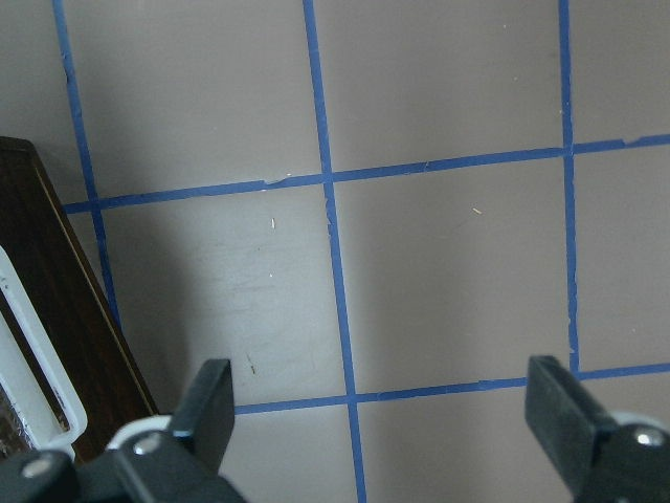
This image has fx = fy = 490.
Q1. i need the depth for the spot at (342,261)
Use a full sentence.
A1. From where the picture was taken, the spot at (342,261) is about 49.7 cm away.

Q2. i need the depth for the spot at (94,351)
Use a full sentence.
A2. From where the picture was taken, the spot at (94,351) is about 45.6 cm away.

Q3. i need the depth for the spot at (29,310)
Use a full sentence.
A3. From where the picture was taken, the spot at (29,310) is about 35.1 cm away.

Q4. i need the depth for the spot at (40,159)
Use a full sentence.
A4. From where the picture was taken, the spot at (40,159) is about 48.2 cm away.

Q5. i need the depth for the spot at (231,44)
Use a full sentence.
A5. From where the picture was taken, the spot at (231,44) is about 46.3 cm away.

